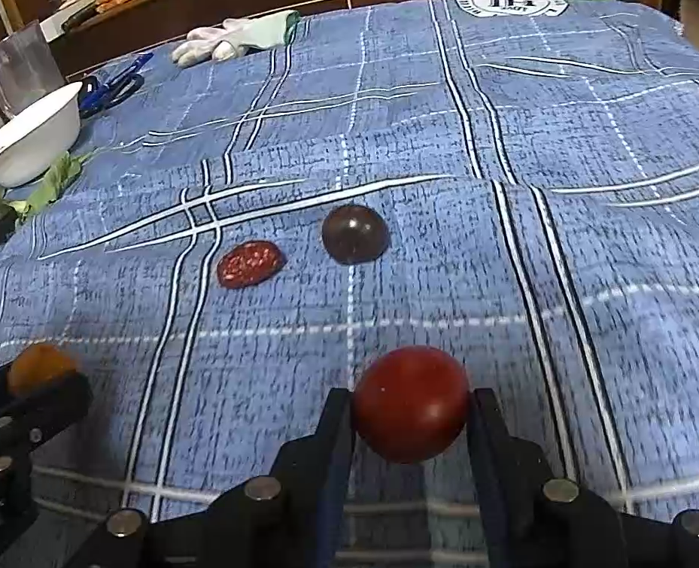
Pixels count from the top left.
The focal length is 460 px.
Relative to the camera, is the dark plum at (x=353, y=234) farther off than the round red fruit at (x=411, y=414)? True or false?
True.
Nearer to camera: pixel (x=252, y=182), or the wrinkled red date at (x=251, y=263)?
The wrinkled red date at (x=251, y=263).
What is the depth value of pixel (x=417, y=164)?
23.8 centimeters.
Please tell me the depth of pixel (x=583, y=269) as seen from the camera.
15.3 centimeters.
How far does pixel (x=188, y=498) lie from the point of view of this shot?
14.2 centimeters.
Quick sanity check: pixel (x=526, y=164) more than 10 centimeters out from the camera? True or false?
True.
